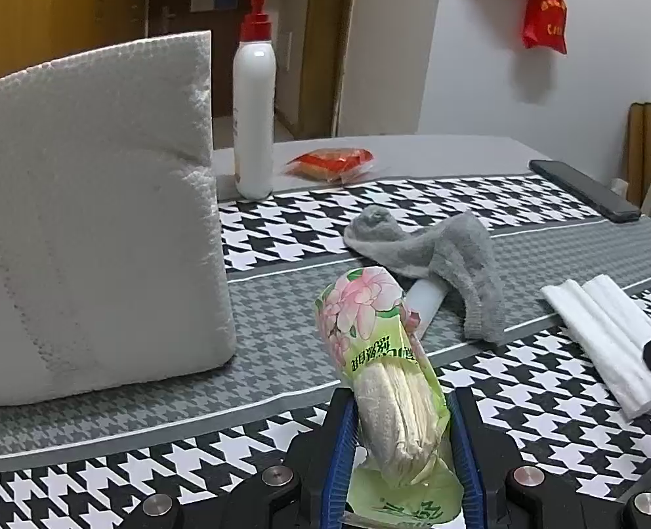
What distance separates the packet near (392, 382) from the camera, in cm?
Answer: 10.1
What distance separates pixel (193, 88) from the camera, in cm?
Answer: 13.2
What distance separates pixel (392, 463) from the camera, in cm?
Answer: 9.1
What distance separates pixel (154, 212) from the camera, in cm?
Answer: 15.1
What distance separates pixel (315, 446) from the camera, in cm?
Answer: 9.1
